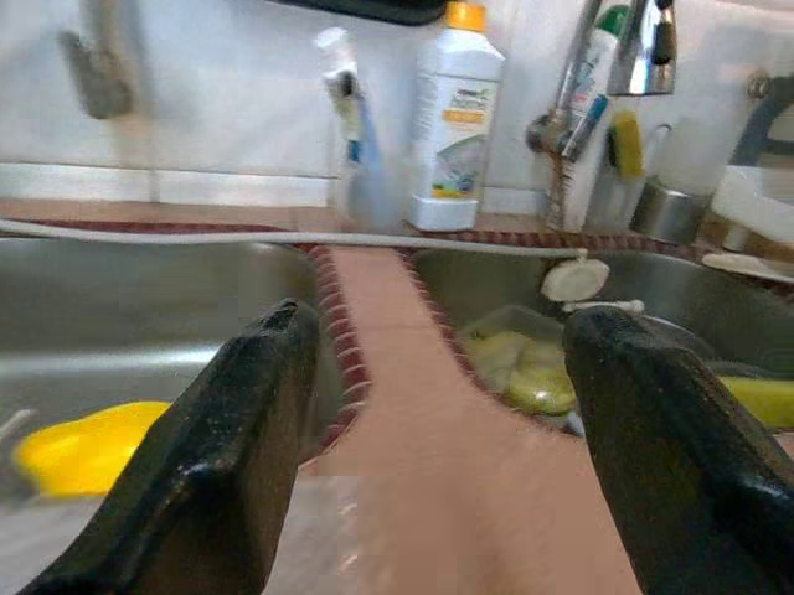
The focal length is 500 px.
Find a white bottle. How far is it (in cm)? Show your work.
Pixel: (462, 65)
Edges: (417, 111), (490, 124)
Size in pixels = √((490 − 417)² + (124 − 111)²) = 74 px
Actual size ≈ 7.9 cm
Distance from the camera = focal length × actual size ÷ size in pixels = 500 × 7.9 ÷ 74 = 53.4 cm
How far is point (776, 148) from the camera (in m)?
0.626
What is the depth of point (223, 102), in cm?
52.7
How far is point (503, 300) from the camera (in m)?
0.600
